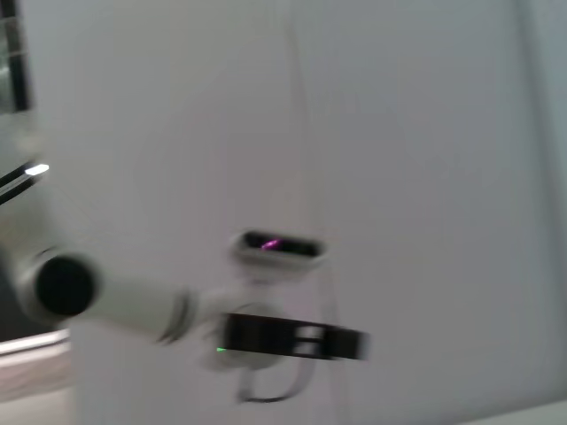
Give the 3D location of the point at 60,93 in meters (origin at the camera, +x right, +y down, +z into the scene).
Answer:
(-0.347, -0.182, 0.820)

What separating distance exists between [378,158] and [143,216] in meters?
0.382

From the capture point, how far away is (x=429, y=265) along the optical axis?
2.864 ft

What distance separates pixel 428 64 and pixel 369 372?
0.503 metres

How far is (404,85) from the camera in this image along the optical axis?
0.866m

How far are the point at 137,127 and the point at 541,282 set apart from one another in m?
0.688

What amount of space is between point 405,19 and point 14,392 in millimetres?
2814

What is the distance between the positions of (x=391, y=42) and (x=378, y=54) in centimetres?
2.7

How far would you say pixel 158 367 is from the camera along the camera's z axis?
824 millimetres

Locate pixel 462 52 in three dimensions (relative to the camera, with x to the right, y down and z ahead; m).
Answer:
(0.275, -0.257, 0.864)

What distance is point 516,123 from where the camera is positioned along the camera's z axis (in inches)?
34.15

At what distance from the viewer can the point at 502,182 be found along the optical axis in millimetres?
873

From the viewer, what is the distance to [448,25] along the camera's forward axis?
33.91 inches

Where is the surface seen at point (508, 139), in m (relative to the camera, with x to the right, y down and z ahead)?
(0.351, -0.119, 0.869)

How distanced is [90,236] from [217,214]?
0.632 feet

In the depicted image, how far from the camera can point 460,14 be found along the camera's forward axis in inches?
33.84

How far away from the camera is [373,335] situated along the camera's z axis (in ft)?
2.835

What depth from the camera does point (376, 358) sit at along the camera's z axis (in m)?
0.864
